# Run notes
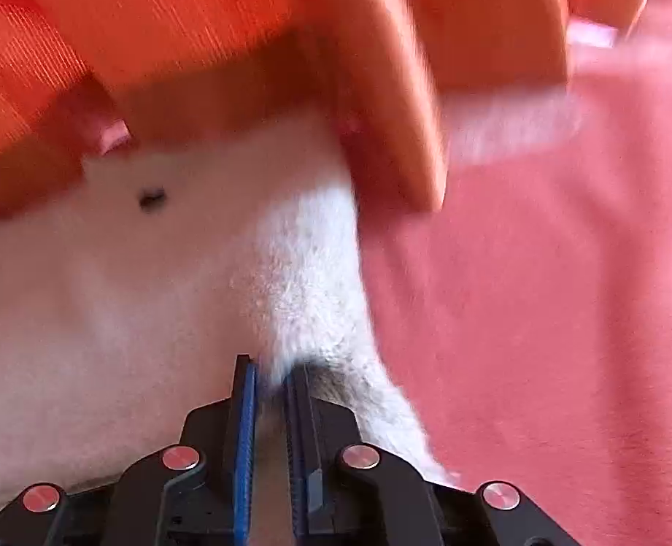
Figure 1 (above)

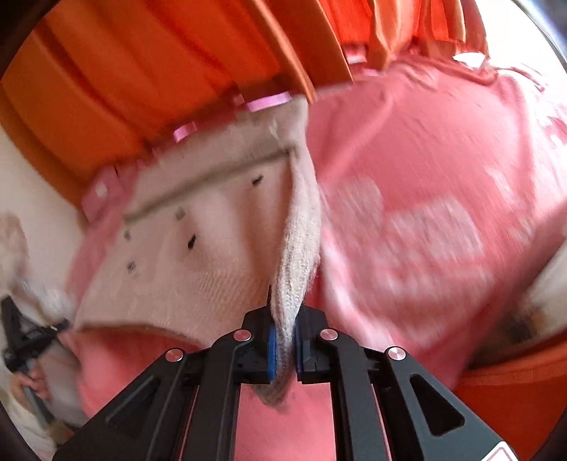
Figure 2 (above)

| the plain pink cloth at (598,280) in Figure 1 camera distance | 15 cm |
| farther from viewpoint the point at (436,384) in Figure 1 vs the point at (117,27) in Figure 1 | the point at (117,27) in Figure 1 |
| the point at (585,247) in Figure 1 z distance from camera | 16 cm |
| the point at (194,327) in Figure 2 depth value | 19 cm |
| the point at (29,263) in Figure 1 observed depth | 23 cm |
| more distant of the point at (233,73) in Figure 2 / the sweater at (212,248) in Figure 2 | the point at (233,73) in Figure 2 |
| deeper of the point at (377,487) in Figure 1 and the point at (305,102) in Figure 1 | the point at (305,102) in Figure 1 |
